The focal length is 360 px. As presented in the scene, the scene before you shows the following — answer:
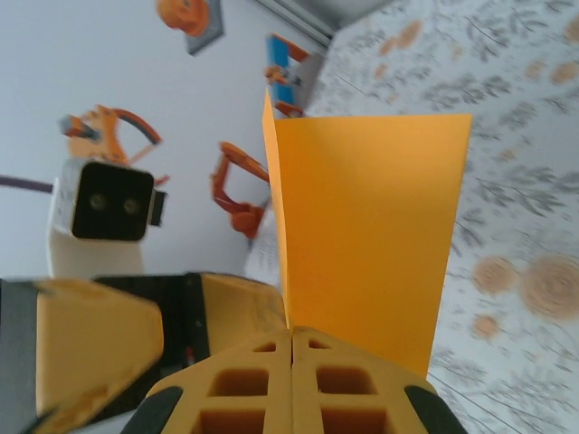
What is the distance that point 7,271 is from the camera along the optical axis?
55.6 centimetres

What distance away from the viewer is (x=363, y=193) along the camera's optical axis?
0.368 feet

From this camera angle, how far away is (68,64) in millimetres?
555

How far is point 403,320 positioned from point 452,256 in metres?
0.20

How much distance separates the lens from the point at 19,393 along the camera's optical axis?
0.365 feet

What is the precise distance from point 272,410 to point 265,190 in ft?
2.24

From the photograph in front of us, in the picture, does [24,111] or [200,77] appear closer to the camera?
[24,111]

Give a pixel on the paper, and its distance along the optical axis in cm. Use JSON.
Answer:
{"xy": [371, 235], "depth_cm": 11.6}

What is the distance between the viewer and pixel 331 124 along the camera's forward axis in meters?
0.11

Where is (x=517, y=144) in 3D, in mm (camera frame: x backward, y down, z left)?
(-280, -57, -180)

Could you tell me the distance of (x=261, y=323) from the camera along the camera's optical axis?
17.7 cm

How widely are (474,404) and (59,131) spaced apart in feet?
2.12

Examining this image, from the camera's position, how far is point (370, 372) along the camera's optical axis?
0.07 meters

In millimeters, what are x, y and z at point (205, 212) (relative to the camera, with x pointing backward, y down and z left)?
(-688, -8, 163)

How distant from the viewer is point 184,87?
25.01 inches

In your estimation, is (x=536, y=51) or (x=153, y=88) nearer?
(x=536, y=51)

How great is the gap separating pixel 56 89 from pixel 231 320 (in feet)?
1.82

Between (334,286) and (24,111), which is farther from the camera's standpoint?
(24,111)
